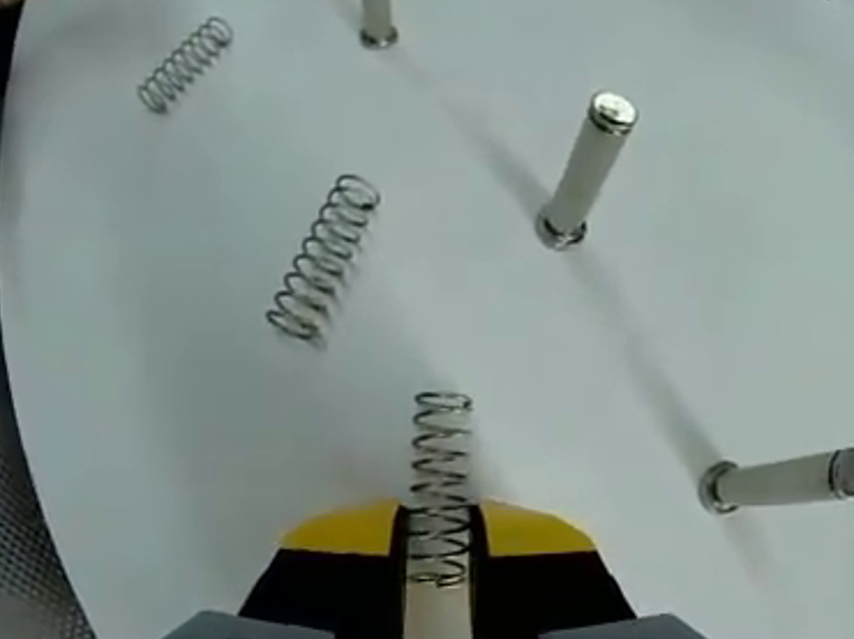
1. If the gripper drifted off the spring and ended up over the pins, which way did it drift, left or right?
Right.
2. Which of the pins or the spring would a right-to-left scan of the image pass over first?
The pins.
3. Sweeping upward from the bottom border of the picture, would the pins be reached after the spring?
Yes.
